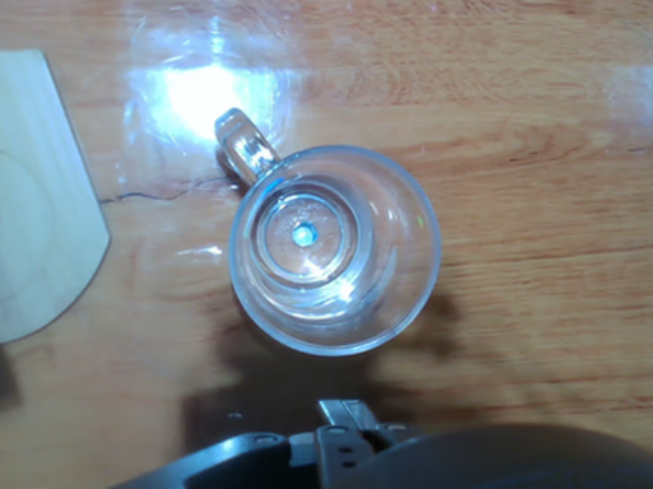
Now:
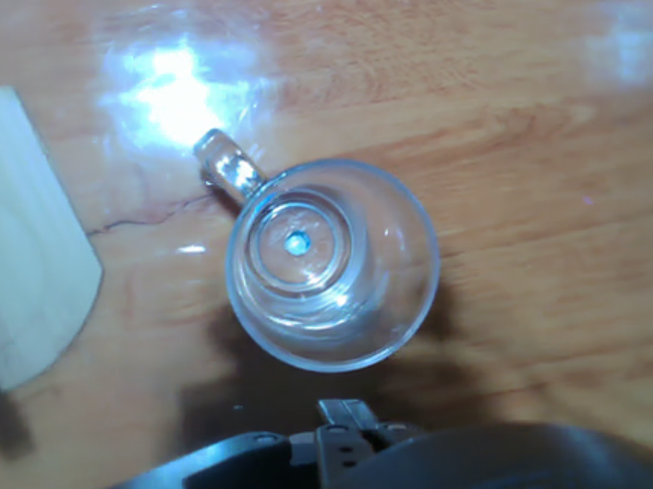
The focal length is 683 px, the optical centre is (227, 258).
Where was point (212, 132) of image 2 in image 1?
[232, 111]
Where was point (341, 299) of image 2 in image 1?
[342, 292]
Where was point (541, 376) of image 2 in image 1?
[538, 395]
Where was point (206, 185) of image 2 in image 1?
[221, 167]
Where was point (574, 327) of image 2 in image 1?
[571, 351]
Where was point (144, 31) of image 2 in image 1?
[178, 9]
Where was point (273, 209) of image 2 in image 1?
[284, 198]
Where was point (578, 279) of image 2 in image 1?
[579, 302]
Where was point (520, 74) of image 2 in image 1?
[543, 93]
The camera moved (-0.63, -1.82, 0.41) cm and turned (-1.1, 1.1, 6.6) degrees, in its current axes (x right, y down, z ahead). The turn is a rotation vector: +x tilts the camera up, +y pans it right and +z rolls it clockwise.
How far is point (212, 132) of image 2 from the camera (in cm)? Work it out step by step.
In image 1: (232, 111)
Lens distortion: small
Corrected for the turn = (232, 111) rotated by (1.1, -1.1, -6.6) degrees = (201, 98)
Parallax in y = 98 - 132 = -34 px
Pixels from centre = 98 - 258 = -160 px
Depth = (focal length * move down - pixels from centre * move ahead) / parallax = (683 * (-1.82) - (-160) * 0.41) / (-34) = (-1243.06 - (-65.6)) / (-34) = -1177.46 / (-34) = 34.6 cm
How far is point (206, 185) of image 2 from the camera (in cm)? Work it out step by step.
In image 1: (221, 167)
Lens distortion: small
Corrected for the turn = (221, 167) rotated by (1.1, -1.1, -6.6) degrees = (197, 156)
Parallax in y = 156 - 185 = -29 px
Pixels from centre = 156 - 258 = -102 px
Depth = (focal length * move down - pixels from centre * move ahead) / parallax = (683 * (-1.82) - (-102) * 0.41) / (-29) = (-1243.06 - (-41.82)) / (-29) = -1201.24 / (-29) = 41.4 cm
